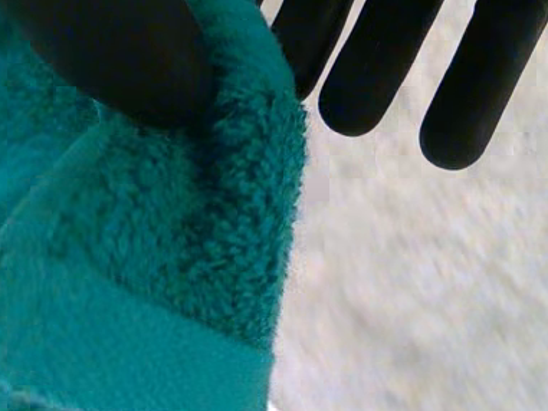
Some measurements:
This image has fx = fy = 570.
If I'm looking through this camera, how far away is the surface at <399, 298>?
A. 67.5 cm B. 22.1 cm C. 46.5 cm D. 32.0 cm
A. 67.5 cm
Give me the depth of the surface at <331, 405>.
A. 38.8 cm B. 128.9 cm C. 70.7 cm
C. 70.7 cm
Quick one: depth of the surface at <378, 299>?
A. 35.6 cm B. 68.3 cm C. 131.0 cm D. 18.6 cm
B. 68.3 cm
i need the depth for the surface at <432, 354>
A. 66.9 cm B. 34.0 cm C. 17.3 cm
A. 66.9 cm
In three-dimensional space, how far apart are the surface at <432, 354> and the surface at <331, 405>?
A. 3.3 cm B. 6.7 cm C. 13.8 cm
C. 13.8 cm
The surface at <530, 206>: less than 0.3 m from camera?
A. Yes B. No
B. No
